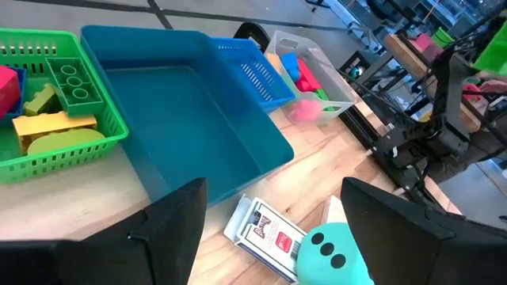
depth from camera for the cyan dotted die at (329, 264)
The image puts the cyan dotted die at (329, 264) at a depth of 27.4 centimetres.

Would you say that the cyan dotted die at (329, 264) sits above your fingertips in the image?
No.

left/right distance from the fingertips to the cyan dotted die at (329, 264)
In the left-right direction, the cyan dotted die at (329, 264) is displaced from the claw by 7.0 centimetres right.

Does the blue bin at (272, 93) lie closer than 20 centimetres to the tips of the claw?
No.

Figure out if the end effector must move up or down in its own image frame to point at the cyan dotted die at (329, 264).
To point right at the cyan dotted die at (329, 264), the image-frame shift for the gripper is down.

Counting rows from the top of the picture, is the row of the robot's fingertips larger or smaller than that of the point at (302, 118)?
The row number is larger for the robot's fingertips.

